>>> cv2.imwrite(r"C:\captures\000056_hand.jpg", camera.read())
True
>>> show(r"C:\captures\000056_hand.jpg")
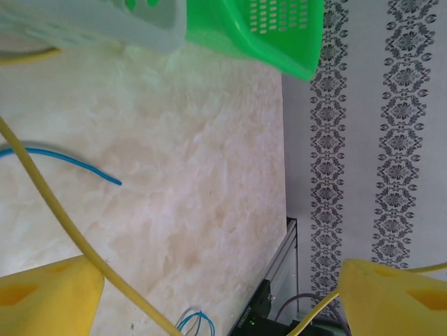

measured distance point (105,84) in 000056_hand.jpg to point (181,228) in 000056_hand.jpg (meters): 0.150
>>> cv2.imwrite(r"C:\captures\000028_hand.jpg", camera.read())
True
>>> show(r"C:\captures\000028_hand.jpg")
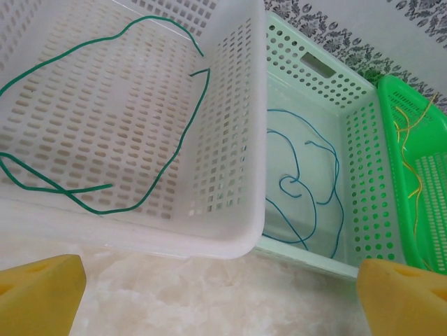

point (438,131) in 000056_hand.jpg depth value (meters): 0.487
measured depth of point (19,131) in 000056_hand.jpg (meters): 0.145
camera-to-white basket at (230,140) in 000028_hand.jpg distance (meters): 0.284
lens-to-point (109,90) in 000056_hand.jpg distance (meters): 0.192
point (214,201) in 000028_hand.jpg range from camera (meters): 0.269
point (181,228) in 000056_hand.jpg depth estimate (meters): 0.275
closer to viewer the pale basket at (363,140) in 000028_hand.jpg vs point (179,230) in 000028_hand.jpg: point (179,230) in 000028_hand.jpg
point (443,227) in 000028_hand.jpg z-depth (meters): 0.519
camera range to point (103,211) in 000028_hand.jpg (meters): 0.262
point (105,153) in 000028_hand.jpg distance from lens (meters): 0.283
